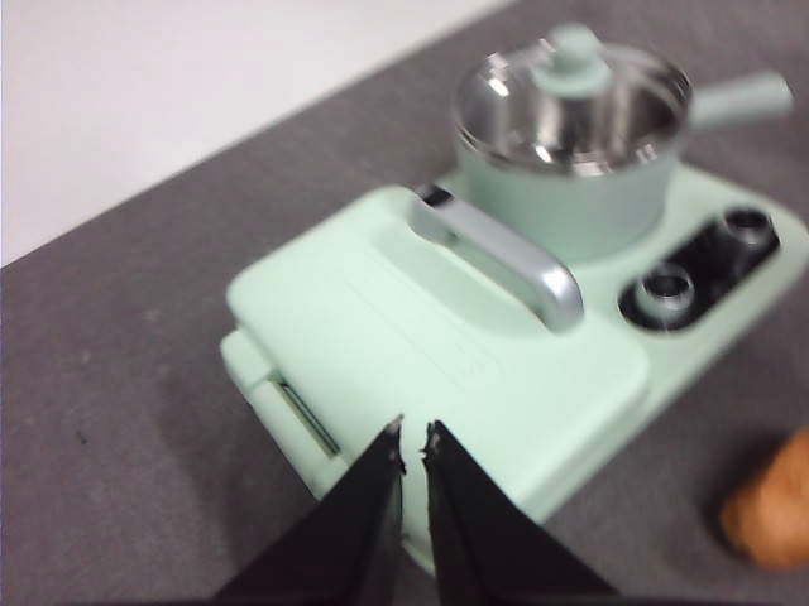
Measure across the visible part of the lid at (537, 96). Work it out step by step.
Actual span ≈ 15.8 cm
Endpoints: (456, 91), (687, 107)
Span in the image = √((687 − 456)² + (107 − 91)²) = 232 px
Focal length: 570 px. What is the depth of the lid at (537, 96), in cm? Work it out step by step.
Distance = focal length × actual span ÷ span in the image = 570 × 15.8 ÷ 232 = 38.8 cm
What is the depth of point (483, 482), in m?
0.093
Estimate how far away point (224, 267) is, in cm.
56.1
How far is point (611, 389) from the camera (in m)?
0.309
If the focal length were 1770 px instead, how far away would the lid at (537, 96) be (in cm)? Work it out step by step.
Distance = focal length × actual span ÷ span in the image = 1770 × 15.8 ÷ 232 = 120.5 cm
